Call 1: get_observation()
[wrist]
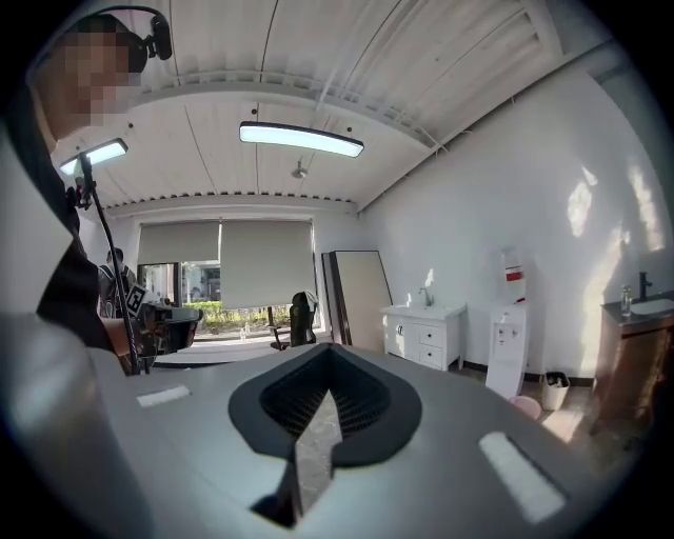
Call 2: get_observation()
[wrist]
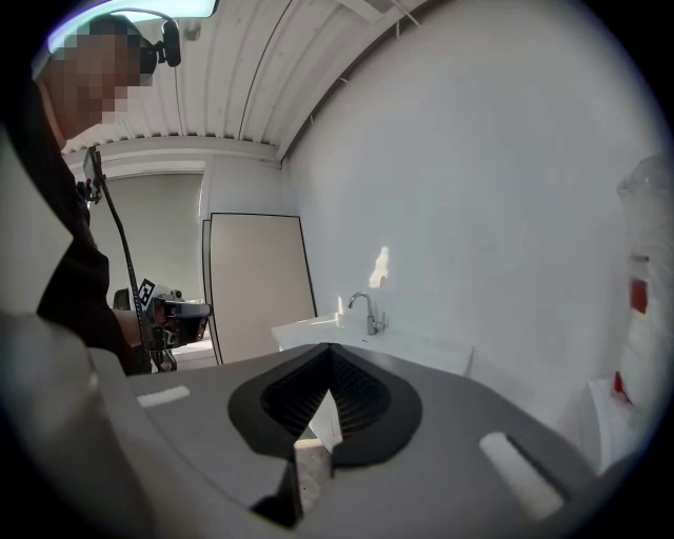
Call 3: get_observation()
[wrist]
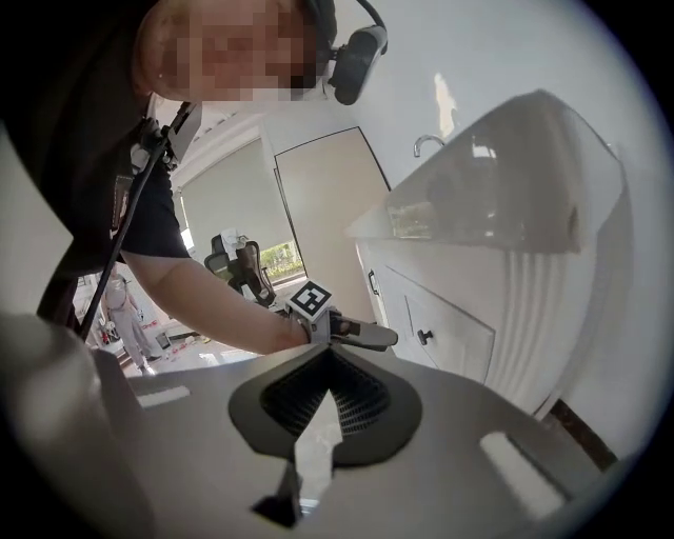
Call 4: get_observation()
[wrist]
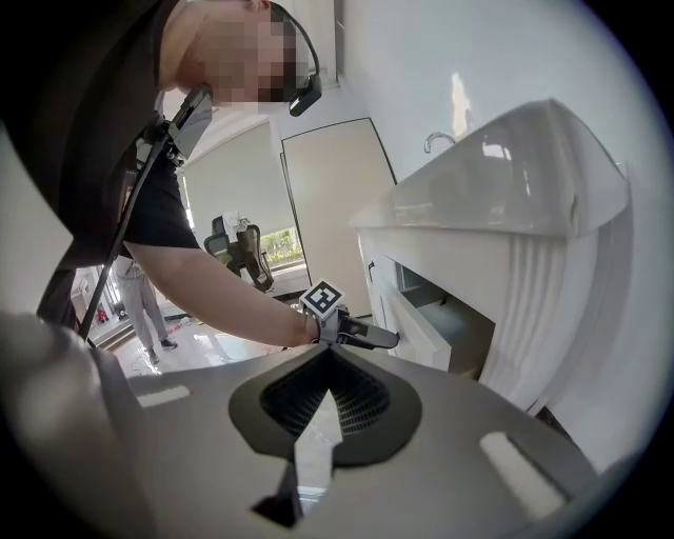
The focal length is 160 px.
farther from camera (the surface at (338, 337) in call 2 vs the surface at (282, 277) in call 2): surface at (282, 277) in call 2
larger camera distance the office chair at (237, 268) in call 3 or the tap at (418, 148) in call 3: office chair
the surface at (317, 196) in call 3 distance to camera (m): 1.3
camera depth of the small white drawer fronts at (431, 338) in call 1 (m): 1.5
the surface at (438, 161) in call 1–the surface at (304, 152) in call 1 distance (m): 1.8
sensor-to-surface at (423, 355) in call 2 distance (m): 0.6
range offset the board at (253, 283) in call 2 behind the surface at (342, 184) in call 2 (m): 0.2
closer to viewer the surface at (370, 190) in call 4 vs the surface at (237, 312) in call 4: surface at (237, 312) in call 4
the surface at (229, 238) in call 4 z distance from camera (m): 1.2
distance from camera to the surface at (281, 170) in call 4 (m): 1.9
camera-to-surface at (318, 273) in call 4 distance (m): 1.3
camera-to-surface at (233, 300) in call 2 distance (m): 1.2
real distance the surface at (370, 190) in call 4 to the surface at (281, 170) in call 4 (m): 1.4
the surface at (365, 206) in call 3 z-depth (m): 1.3
